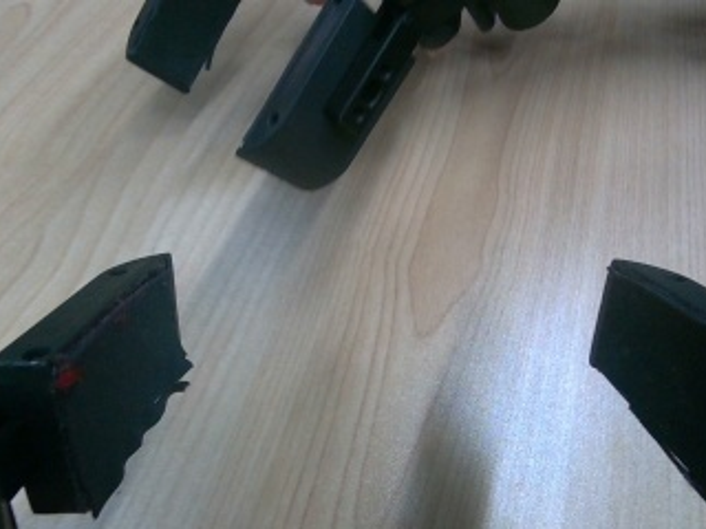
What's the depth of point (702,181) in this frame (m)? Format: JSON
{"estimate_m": 0.185}
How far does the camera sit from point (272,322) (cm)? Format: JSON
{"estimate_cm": 14.6}
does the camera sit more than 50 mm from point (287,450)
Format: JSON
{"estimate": true}
